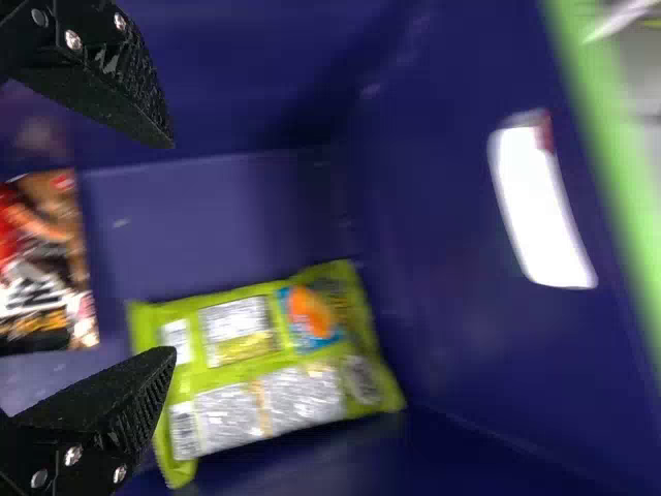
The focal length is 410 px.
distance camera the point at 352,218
about 43.6 centimeters
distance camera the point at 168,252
about 40.6 centimeters
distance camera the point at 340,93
about 35.5 centimeters
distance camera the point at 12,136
about 31.1 centimeters
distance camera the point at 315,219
about 44.4 centimeters
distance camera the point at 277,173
about 44.3 centimeters
